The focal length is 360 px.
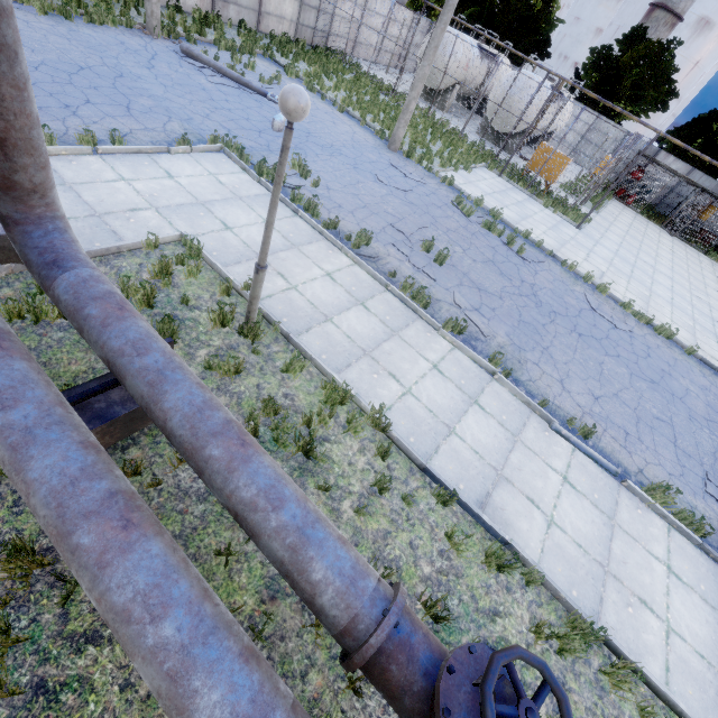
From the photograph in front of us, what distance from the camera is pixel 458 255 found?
426 inches

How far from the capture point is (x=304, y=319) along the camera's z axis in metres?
6.57

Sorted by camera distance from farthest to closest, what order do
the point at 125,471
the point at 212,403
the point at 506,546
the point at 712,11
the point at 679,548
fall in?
the point at 712,11 > the point at 679,548 > the point at 506,546 > the point at 125,471 > the point at 212,403

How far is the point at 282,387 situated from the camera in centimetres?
543

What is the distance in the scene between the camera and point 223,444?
322 cm

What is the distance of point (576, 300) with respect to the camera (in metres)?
11.9

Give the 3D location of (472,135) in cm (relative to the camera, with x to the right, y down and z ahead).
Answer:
(763, -1499, 2405)

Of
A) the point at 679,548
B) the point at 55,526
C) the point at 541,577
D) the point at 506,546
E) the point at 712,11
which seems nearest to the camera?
the point at 55,526

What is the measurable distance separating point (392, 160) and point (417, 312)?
9171 mm

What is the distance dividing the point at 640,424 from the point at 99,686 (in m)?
10.3

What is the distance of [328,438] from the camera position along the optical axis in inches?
203

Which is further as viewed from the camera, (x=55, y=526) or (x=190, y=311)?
(x=190, y=311)

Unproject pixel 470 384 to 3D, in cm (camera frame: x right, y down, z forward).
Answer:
(220, 50, 709)

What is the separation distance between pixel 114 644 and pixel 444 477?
4188 millimetres

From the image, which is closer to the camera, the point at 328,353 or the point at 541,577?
the point at 541,577

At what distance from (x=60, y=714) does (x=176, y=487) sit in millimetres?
1830

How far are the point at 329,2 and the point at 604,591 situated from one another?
99.7 feet

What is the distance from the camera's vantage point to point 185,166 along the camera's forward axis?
848cm

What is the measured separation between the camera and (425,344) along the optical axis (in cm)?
739

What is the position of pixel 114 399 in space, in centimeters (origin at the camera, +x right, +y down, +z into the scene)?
(-265, 45, 390)

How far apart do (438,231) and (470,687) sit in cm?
1106

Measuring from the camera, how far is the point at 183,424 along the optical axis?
10.7 ft

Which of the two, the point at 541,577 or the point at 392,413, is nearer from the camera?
the point at 541,577
